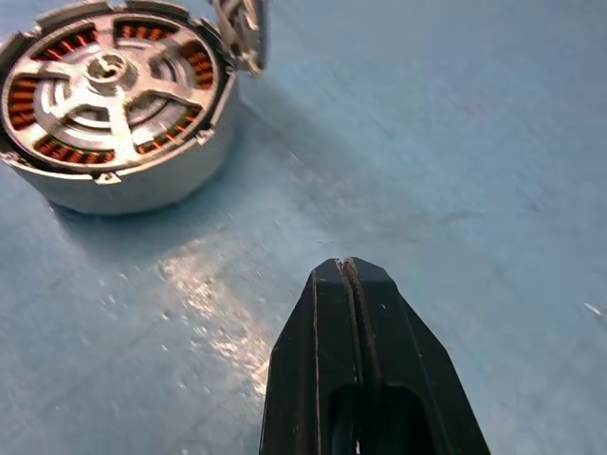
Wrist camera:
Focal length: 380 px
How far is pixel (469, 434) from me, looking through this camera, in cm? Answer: 5.4
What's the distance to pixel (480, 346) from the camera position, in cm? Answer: 13.6
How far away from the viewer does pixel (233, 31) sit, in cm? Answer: 13.9
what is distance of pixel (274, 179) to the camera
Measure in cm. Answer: 16.4
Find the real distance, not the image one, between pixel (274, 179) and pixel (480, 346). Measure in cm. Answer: 10.5
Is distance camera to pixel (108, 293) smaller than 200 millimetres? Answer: Yes.
